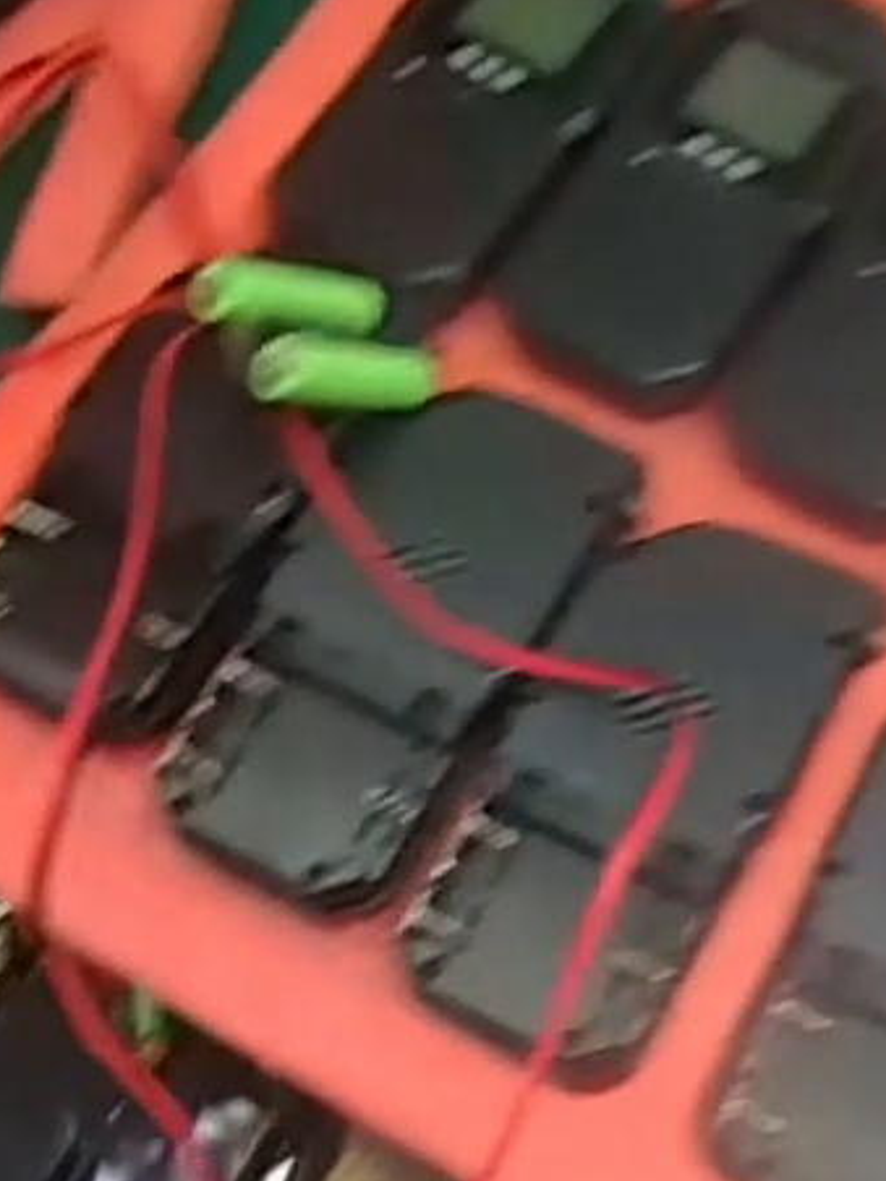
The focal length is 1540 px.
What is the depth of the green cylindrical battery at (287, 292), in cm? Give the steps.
Opposite edges: (191, 282), (384, 317)
Actual size ≈ 4.0 cm
Apparent size = sqrt((384 - 191)^2 + (317 - 282)^2) = 196 px
Distance = focal length * actual size / apparent size = 1540 * 4.0 / 196 = 31.4 cm
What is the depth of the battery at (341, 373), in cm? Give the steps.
Opposite edges: (245, 367), (437, 381)
Actual size ≈ 3.9 cm
Apparent size = sqrt((437 - 245)^2 + (381 - 367)^2) = 193 px
Distance = focal length * actual size / apparent size = 1540 * 3.9 / 193 = 31.1 cm
